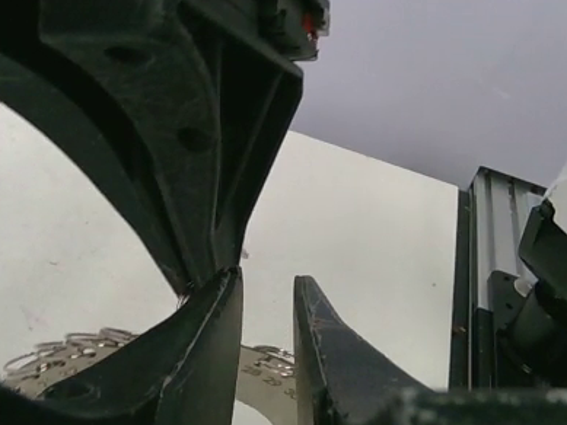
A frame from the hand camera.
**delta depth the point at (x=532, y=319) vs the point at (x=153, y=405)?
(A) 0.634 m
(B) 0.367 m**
B

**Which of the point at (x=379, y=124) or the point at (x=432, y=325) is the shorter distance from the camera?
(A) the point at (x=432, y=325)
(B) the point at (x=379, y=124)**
A

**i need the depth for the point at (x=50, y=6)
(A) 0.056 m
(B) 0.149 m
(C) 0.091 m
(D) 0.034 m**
C

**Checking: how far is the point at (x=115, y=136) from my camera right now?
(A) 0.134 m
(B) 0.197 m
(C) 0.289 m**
A

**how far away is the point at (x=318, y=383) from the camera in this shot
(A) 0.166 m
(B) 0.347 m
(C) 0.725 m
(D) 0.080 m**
D

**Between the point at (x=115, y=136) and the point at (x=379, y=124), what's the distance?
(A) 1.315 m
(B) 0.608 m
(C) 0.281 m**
B

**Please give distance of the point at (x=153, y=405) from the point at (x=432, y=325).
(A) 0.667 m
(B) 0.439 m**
B

